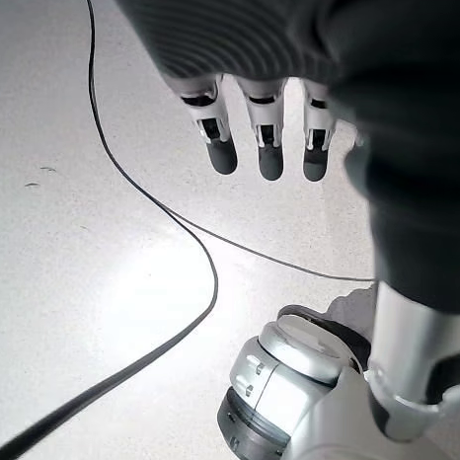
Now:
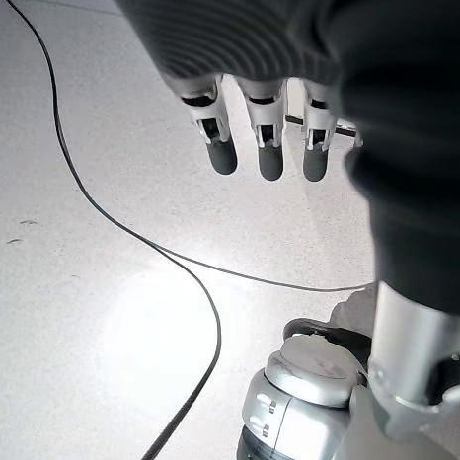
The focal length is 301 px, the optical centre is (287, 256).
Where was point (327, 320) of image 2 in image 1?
[324, 311]
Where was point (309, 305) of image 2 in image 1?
[307, 294]
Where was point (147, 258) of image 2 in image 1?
[157, 221]
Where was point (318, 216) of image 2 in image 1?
[331, 207]
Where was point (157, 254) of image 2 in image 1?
[167, 218]
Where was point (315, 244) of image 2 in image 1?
[323, 234]
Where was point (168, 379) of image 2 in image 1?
[157, 342]
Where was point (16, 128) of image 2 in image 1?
[51, 76]
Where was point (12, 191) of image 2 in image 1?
[37, 137]
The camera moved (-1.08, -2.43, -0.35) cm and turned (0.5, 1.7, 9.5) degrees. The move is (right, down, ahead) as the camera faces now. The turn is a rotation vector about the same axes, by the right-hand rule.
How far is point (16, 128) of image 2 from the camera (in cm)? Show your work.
Match in image 1: (51, 76)
Lens distortion: too large to triangulate
Depth by eye ≈ 75.3 cm
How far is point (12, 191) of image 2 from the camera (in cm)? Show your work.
Match in image 1: (37, 137)
Lens distortion: too large to triangulate
Depth by eye ≈ 73.3 cm
